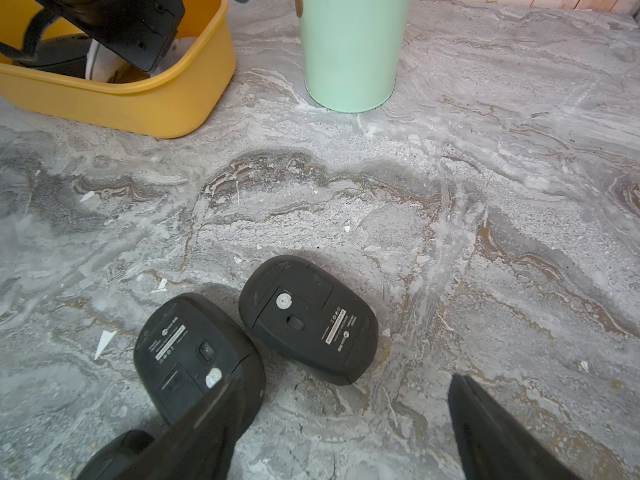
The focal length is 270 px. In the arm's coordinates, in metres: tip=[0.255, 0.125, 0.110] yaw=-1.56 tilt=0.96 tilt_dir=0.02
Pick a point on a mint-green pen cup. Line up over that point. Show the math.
Mint-green pen cup: pixel (351, 32)
Where the gripper would land: (349, 391)
Error right in the image ≈ -0.001 m
Error up in the image ≈ 0.260 m
Image right, in the arm's axes = (cos(yaw), sin(yaw)) = (cos(-1.56), sin(-1.56)) = (0.011, -1.000)
Image up, in the arm's axes = (-sin(yaw), cos(yaw)) = (1.000, 0.011)
Move = error right · image right + error up · image up = -0.001 · (0.011, -1.000) + 0.260 · (1.000, 0.011) = (0.260, 0.004) m
Target = tip + move = (0.255, 0.125) + (0.260, 0.004) = (0.515, 0.129) m
Length of the move = √(0.260² + 0.004²) = 0.260 m
Lined up to begin with (within 0.02 m)? 0.260 ≥ 0.02, so no
